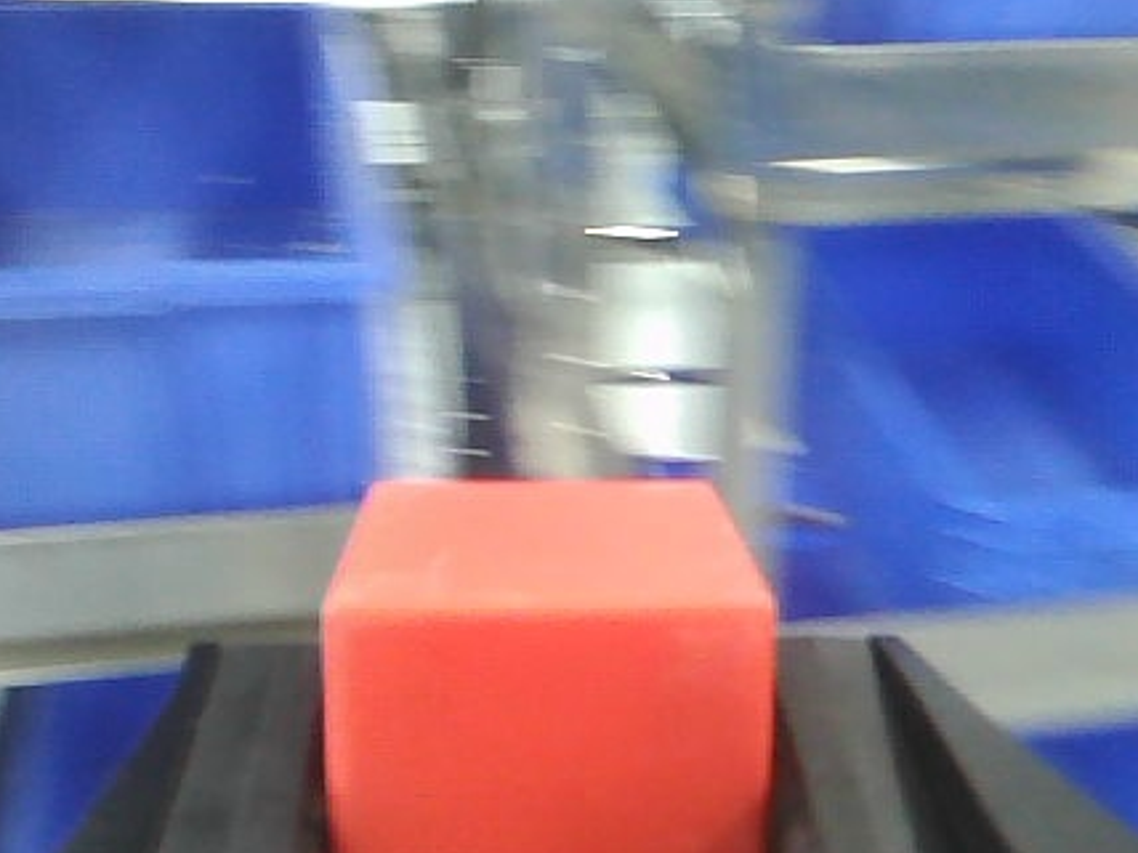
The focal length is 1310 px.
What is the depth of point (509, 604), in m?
0.096
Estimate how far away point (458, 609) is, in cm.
9.6
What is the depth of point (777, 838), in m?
0.102
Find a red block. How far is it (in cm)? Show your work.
Position in the image: (549, 686)
Endpoints: (325, 745), (775, 745)
Span in pixels = 775 − 325 = 450 px
True span ≈ 3.4 cm
Distance = focal length × true span ÷ span in pixels = 1310 × 3.4 ÷ 450 = 9.9 cm
